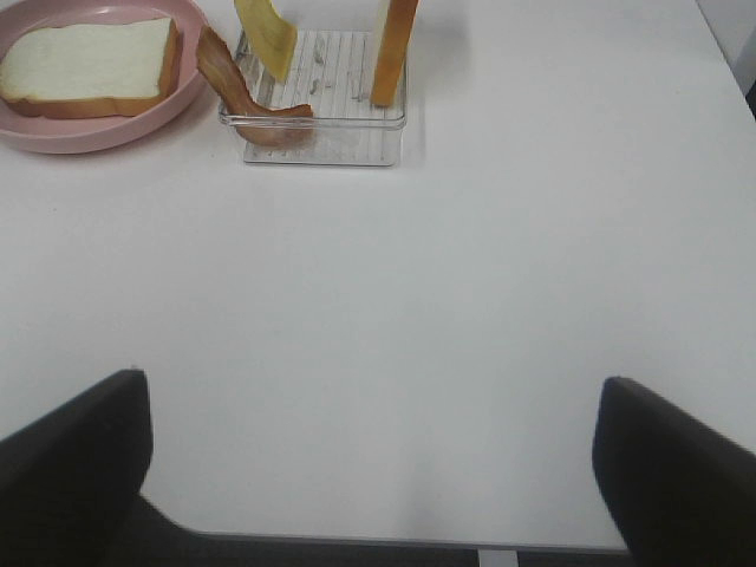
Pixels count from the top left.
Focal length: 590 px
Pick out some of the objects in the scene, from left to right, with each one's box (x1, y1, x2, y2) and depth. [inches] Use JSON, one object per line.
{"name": "pink plate", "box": [0, 0, 207, 154], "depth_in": 17.0}
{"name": "white bread slice", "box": [0, 18, 180, 118], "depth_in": 18.6}
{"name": "yellow cheese slice", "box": [234, 0, 298, 83], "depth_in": 19.6}
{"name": "white bread slice", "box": [369, 0, 418, 106], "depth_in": 16.7}

